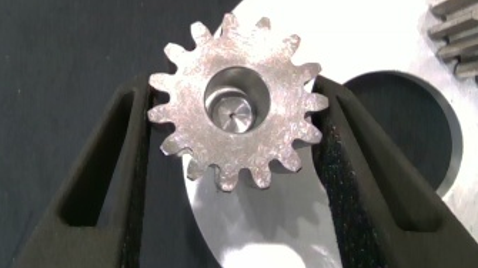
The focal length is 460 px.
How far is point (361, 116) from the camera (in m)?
0.10
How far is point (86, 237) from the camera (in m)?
0.07
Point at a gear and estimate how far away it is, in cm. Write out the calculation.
Pixel: (239, 106)
Endpoints: (234, 186), (241, 25)
Size in the image = √((241 − 234)² + (186 − 25)²) = 161 px
Actual size ≈ 3.6 cm
Distance from the camera = focal length × actual size ÷ size in the image = 460 × 3.6 ÷ 161 = 10.3 cm
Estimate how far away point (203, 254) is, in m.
0.16
